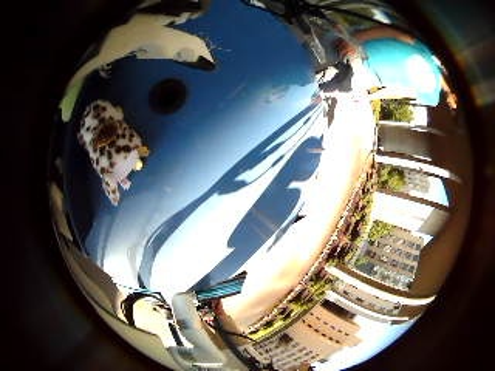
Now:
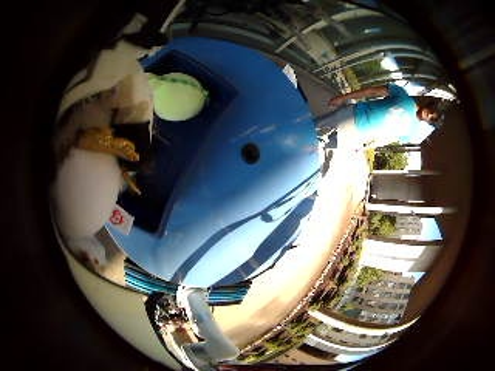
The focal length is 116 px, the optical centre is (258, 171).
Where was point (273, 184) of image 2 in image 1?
[231, 139]
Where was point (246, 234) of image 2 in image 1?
[203, 229]
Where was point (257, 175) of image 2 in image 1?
[190, 128]
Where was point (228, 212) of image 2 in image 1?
[156, 205]
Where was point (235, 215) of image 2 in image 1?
[170, 207]
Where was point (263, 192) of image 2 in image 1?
[213, 157]
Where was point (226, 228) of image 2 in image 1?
[165, 227]
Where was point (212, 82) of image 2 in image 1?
out of view
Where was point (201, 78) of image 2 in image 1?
out of view
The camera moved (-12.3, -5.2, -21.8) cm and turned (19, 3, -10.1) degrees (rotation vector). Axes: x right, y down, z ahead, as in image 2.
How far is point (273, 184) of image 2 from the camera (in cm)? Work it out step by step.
Match in image 1: (231, 139)
Lens distortion: small
Without the rotation = (231, 139) rotated by (-19, -3, 10.1) degrees = (228, 173)
Disparity in x = 228 - 273 = -45 px
Pixels from centre = 228 - 258 = -30 px
Depth = (focal length * move right - pixels from centre * move ahead) / disparity = (116 * (-12.3) - (-30) * (-21.8)) / (-45) = (-1426.8 - 654) / (-45) = -2080.8 / (-45) = 46.2 cm
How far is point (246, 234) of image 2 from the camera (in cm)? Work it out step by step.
Match in image 1: (203, 229)
Lens distortion: too large to triangulate
Depth ~ 39.3 cm
